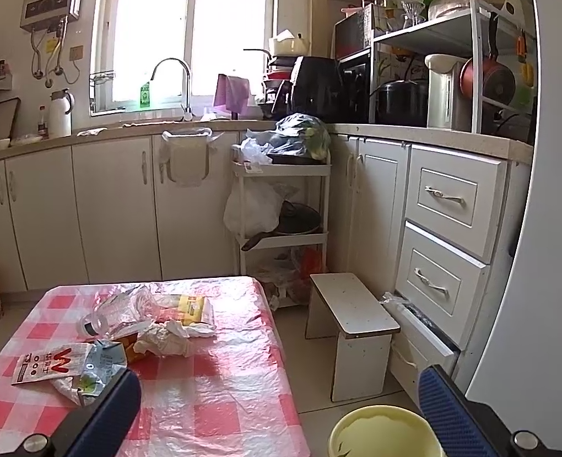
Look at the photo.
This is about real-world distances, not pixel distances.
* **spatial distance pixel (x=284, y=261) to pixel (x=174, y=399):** 114 cm
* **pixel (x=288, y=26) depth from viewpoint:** 176 cm
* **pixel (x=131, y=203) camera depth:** 136 cm
